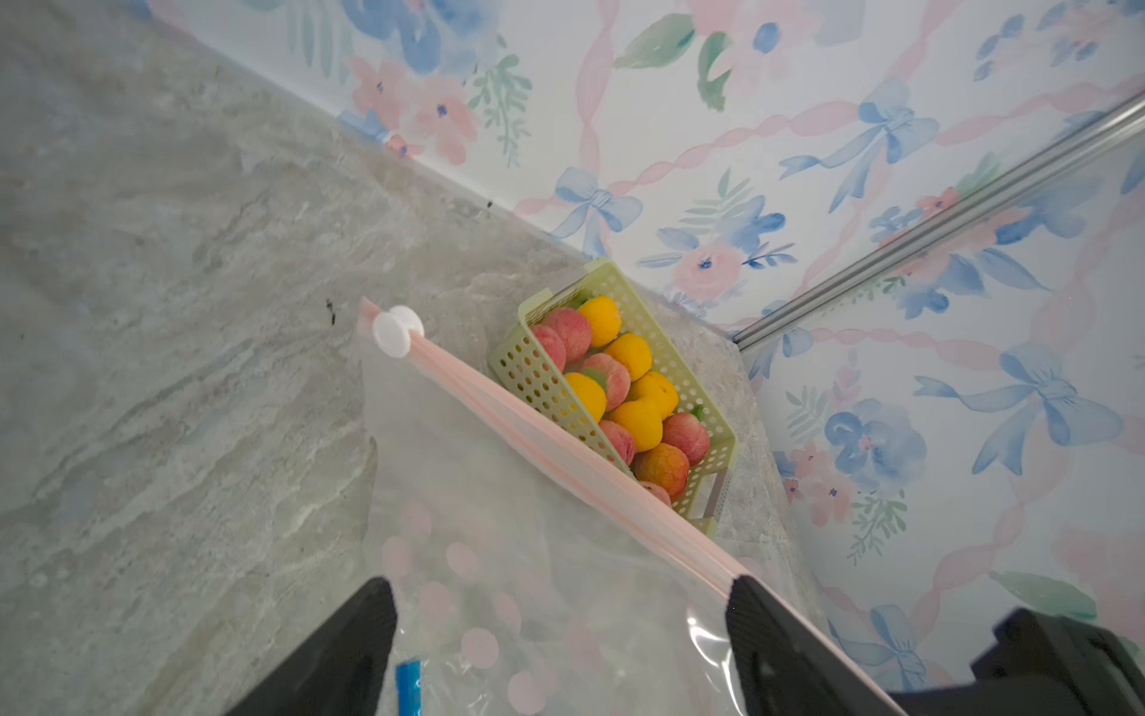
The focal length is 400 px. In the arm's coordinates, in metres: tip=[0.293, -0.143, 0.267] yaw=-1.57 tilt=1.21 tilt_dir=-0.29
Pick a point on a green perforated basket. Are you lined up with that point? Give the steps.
Green perforated basket: pixel (532, 365)
Spot straight below the gripper: (331, 649)
Offset right in the picture ≈ 0.098 m
Offset up in the picture ≈ 0.216 m
Picture right, in the arm's axes = (cos(yaw), sin(yaw)) = (cos(-1.57), sin(-1.57)) = (0.001, -1.000)
Picture up, in the arm's axes = (-sin(yaw), cos(yaw)) = (1.000, 0.001)
Move = offset right · picture right + offset up · picture up = 0.098 · (0.001, -1.000) + 0.216 · (1.000, 0.001) = (0.216, -0.098) m
Goal = tip + move = (0.293, -0.143) + (0.216, -0.098) = (0.509, -0.241) m
Length of the move = √(0.216² + (-0.098)²) = 0.237 m
Lined up (within 0.02 m)? 0.237 ≥ 0.02, so no
